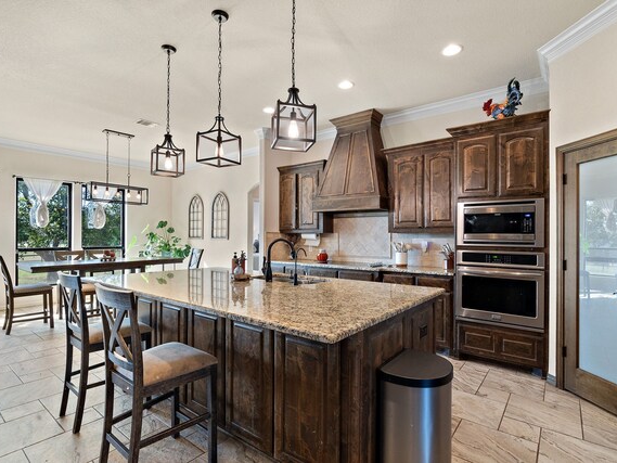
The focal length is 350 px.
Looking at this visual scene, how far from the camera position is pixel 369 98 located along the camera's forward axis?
4246 millimetres

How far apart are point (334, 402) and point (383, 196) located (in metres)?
3.23

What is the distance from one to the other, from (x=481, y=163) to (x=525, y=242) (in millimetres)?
909

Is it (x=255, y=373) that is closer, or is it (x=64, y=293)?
(x=255, y=373)

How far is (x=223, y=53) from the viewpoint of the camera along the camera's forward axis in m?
3.20

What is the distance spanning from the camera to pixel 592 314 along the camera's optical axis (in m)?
2.79

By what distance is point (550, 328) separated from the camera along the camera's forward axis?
3163 millimetres

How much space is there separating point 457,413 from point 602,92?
2.76 metres

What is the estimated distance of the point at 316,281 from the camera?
296 centimetres

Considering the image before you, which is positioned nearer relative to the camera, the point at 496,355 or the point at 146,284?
the point at 146,284

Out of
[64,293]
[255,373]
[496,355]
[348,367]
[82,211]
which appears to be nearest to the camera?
[348,367]

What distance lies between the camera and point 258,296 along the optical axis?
226 centimetres

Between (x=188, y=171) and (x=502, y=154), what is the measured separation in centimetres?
670

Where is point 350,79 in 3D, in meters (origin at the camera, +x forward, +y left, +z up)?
(3.74, -0.46, 1.64)

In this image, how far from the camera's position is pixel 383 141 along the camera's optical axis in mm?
4916

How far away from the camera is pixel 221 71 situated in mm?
3550

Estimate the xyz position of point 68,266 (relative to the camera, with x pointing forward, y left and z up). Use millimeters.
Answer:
(4611, 3153, -459)

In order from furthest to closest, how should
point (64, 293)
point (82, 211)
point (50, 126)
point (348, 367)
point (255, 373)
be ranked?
point (82, 211), point (50, 126), point (64, 293), point (255, 373), point (348, 367)

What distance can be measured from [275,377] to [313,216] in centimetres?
360

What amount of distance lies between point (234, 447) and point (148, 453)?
20.8 inches

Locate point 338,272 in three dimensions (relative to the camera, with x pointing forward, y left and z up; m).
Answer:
(4.55, -0.40, -0.54)

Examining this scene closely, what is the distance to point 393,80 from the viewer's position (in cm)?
377

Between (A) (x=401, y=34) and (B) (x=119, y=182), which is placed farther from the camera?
(B) (x=119, y=182)
